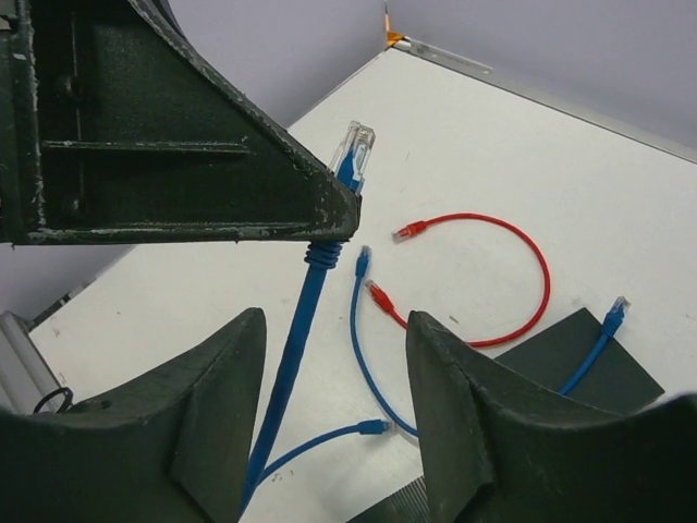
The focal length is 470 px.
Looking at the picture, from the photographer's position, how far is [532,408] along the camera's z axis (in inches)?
2.86

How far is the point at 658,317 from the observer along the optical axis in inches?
18.74

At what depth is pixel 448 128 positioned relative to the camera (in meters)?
0.682

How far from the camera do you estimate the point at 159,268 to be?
2.013 ft

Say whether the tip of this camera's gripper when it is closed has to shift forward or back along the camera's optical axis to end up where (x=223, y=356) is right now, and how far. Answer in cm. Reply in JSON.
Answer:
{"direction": "back", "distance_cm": 5.0}

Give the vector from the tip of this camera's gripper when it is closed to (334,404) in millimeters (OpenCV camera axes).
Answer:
(-9, 126, 327)

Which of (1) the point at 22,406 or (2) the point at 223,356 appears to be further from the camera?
(1) the point at 22,406

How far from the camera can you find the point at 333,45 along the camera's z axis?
777 mm

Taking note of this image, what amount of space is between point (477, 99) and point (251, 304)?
45.0cm

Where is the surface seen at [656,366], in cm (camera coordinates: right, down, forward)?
(29.4, 10.0, 45.0)

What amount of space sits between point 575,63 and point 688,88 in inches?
5.59

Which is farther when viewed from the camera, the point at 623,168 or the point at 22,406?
the point at 623,168

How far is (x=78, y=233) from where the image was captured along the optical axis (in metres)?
0.114

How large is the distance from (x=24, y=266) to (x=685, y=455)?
0.707 m

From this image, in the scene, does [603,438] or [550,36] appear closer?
[603,438]

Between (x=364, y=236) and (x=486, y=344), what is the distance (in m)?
0.200

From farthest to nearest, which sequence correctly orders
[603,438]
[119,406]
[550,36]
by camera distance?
[550,36] > [119,406] > [603,438]

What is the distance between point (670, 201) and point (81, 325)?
72.6 centimetres

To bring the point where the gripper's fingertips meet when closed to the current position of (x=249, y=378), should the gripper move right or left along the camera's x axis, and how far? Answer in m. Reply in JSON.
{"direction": "left", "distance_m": 0.020}

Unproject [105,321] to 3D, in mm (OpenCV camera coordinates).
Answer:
(-301, 75, 578)

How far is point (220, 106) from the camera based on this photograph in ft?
0.399

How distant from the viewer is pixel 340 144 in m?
0.694

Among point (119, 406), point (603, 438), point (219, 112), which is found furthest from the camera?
point (219, 112)

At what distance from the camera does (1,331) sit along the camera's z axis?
1.917ft

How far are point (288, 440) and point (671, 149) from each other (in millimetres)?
588

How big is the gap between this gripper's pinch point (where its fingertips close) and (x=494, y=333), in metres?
0.382

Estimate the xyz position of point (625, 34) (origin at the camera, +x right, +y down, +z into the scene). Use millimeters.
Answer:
(336, -276, 570)
